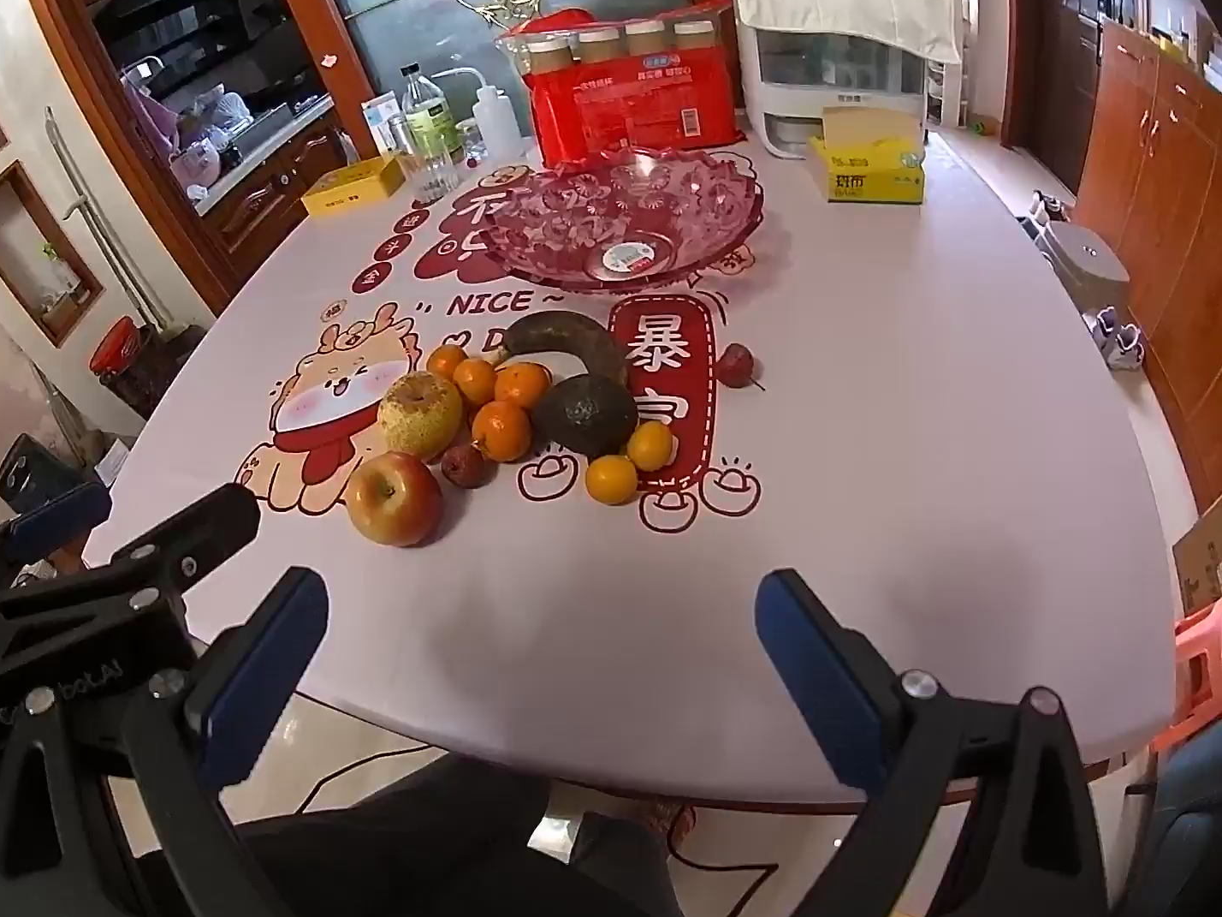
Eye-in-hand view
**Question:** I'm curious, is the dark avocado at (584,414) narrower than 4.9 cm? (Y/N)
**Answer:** N.

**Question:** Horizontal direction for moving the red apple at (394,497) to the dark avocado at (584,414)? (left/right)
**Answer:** Right.

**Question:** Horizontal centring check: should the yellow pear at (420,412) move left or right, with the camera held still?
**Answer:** Right.

